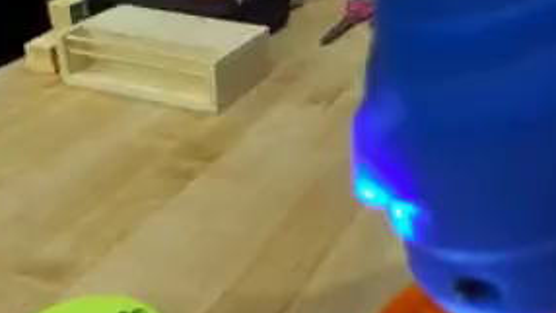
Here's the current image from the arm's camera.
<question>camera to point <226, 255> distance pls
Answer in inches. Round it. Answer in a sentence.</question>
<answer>Point <226, 255> sits 19 in from the camera.</answer>
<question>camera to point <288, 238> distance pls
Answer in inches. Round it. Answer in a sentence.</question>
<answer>Point <288, 238> sits 20 in from the camera.</answer>
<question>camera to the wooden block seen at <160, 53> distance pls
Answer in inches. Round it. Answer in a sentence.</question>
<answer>The wooden block seen at <160, 53> sits 28 in from the camera.</answer>
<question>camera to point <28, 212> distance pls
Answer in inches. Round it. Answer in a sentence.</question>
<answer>Point <28, 212> sits 21 in from the camera.</answer>
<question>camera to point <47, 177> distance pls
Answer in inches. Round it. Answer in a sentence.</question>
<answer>Point <47, 177> sits 23 in from the camera.</answer>
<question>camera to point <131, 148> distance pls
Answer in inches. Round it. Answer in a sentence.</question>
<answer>Point <131, 148> sits 24 in from the camera.</answer>
